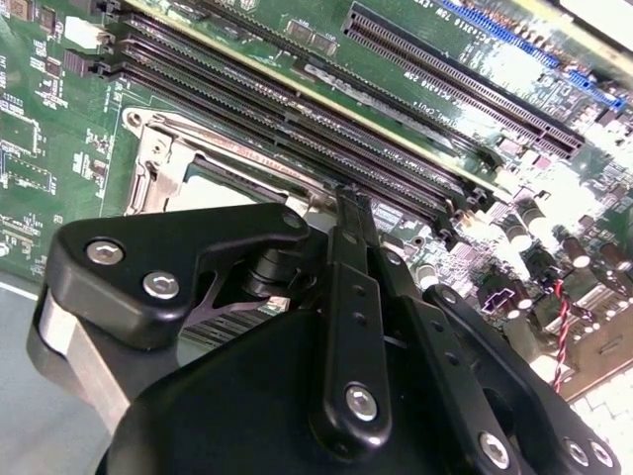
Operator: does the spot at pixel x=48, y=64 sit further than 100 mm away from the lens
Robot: yes
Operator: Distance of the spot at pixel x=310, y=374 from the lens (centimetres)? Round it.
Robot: 7 cm
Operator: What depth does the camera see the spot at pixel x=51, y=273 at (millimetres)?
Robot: 72 mm
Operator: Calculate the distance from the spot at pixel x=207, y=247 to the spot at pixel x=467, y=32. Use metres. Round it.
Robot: 0.10 m
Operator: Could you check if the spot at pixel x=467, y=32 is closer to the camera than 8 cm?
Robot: no
